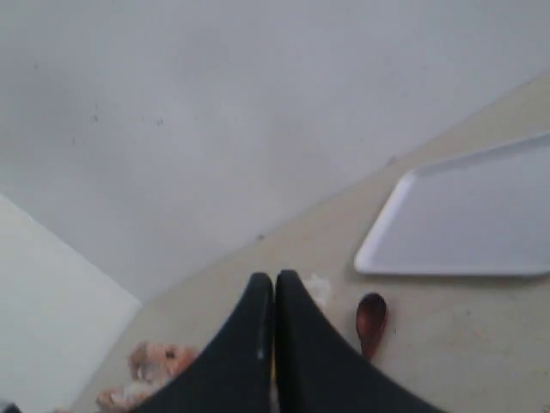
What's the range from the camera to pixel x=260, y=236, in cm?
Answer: 85.5
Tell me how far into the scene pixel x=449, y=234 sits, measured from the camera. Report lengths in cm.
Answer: 48.2
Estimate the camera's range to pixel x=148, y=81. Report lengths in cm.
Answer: 71.0
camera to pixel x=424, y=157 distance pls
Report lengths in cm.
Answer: 66.2
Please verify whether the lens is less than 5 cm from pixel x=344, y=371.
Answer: No
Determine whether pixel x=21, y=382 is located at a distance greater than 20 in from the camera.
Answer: Yes
